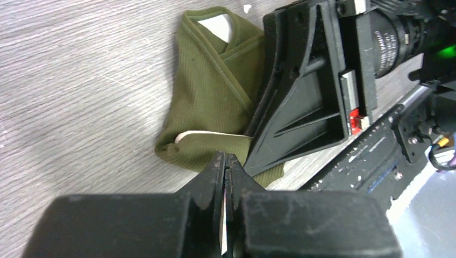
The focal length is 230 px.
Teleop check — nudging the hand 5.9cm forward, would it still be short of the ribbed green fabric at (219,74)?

yes

